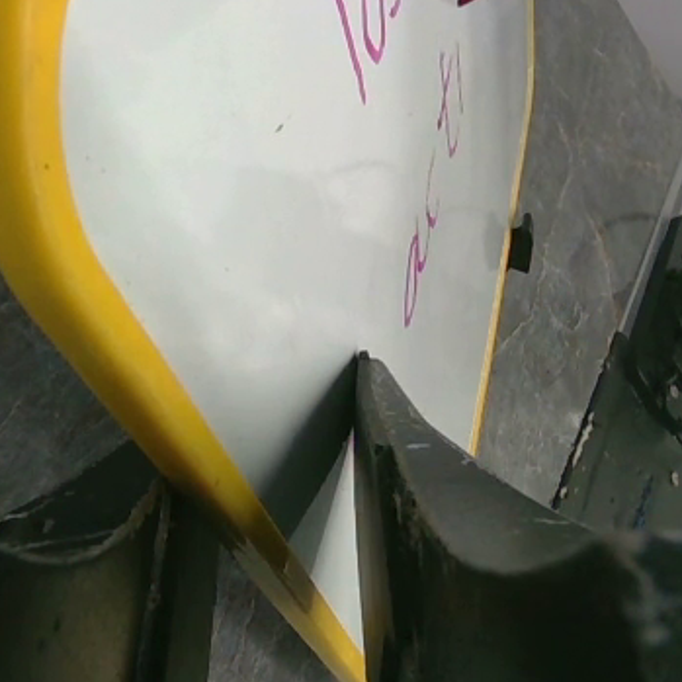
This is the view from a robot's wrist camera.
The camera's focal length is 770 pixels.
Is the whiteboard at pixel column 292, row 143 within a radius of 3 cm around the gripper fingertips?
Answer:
No
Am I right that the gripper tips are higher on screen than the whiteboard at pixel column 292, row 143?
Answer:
No
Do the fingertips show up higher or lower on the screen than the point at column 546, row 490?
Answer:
Higher
